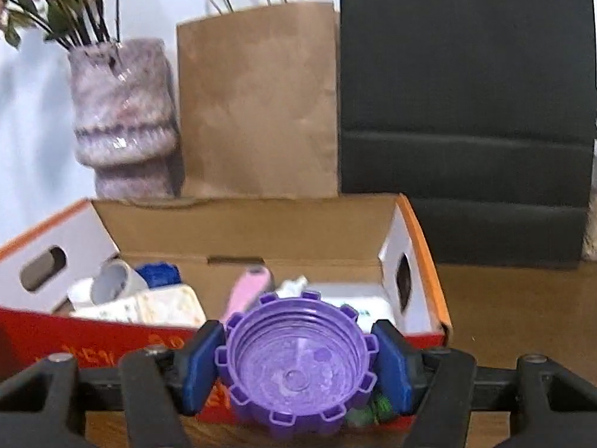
For a 2 centimeters opening, is the purple cap narrow enough? Reply YES or NO. NO
At what distance from the camera does the purple cap appear, in cm? 12.0 centimeters
